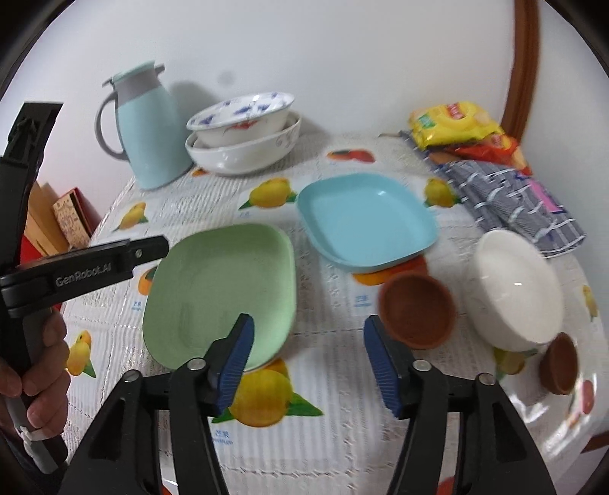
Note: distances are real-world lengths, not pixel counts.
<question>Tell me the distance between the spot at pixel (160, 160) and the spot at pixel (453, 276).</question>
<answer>475 millimetres</answer>
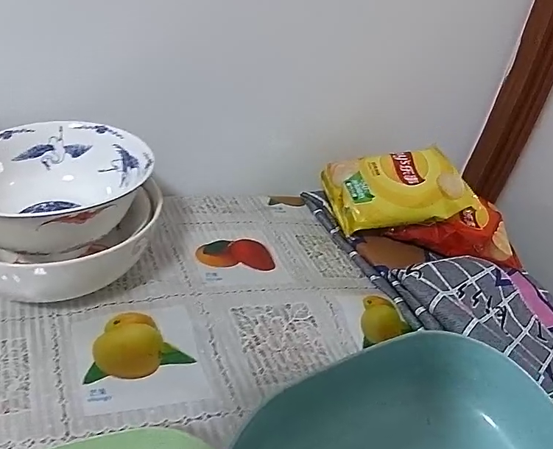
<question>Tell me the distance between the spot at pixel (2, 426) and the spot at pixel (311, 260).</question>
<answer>350 millimetres</answer>
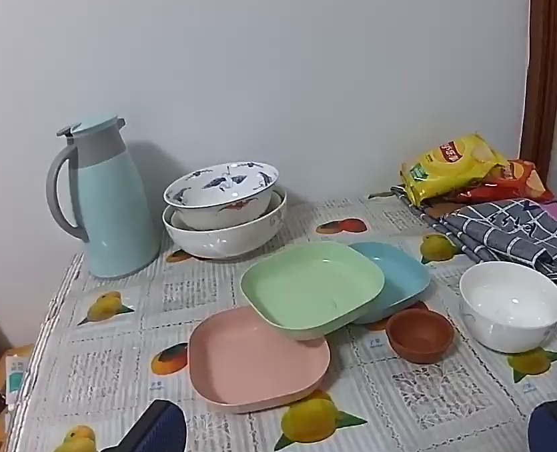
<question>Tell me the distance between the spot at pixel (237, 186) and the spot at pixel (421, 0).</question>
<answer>486 millimetres</answer>
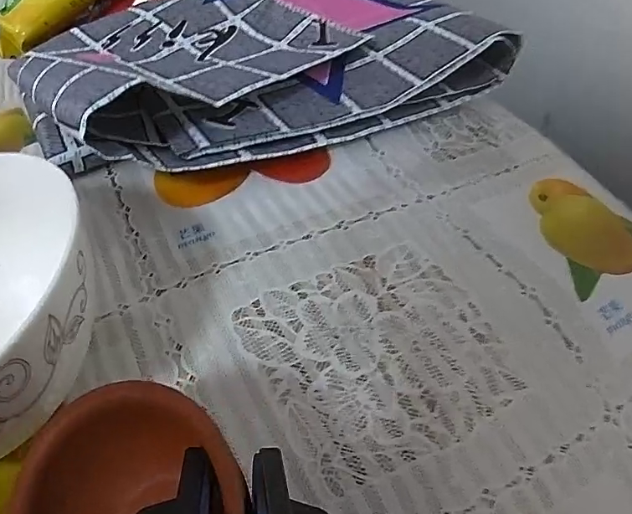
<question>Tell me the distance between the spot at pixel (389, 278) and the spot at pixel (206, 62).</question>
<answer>166 millimetres</answer>
